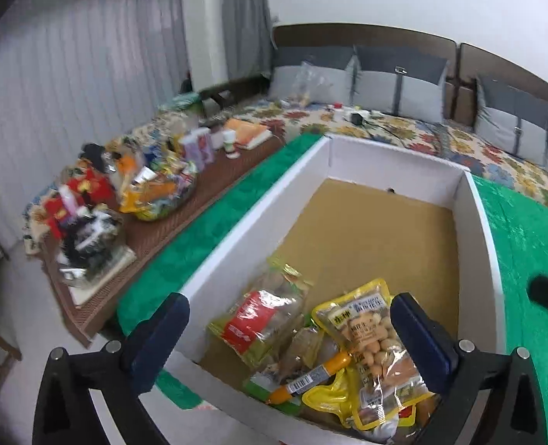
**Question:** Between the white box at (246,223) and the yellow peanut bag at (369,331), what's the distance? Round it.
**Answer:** 0.18 meters

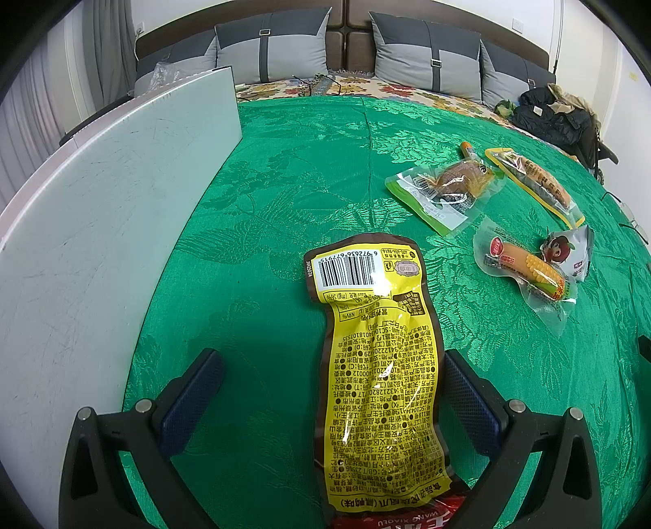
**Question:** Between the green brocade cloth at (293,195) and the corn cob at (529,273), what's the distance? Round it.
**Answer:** 0.18 meters

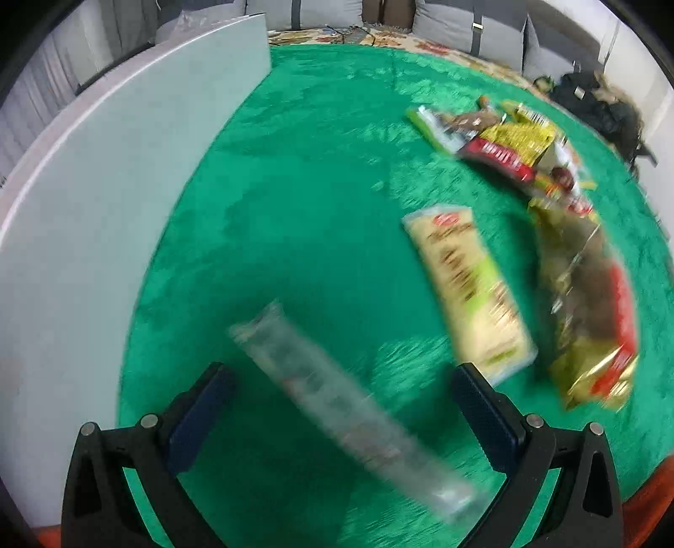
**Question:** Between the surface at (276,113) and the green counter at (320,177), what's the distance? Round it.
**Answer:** 0.11 meters

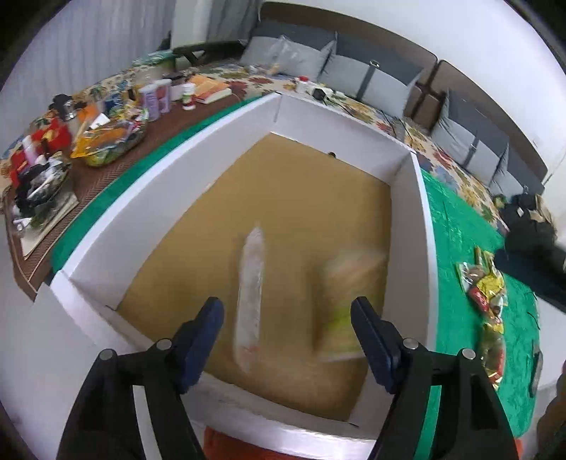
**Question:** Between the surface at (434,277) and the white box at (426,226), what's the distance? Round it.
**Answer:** 0.08 meters

